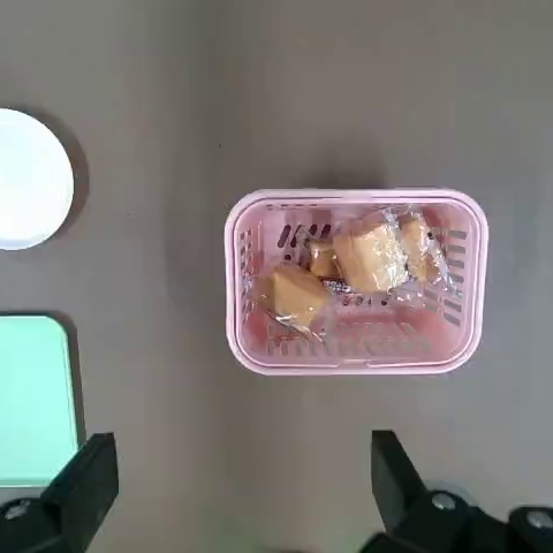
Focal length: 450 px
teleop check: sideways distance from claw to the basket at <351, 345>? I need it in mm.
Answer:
right: 106 millimetres
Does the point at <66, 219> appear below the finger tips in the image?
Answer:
no
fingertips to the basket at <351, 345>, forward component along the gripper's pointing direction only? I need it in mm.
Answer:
around 390 millimetres
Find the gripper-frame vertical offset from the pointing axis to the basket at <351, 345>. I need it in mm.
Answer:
down: 73 millimetres
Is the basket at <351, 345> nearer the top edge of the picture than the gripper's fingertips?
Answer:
yes
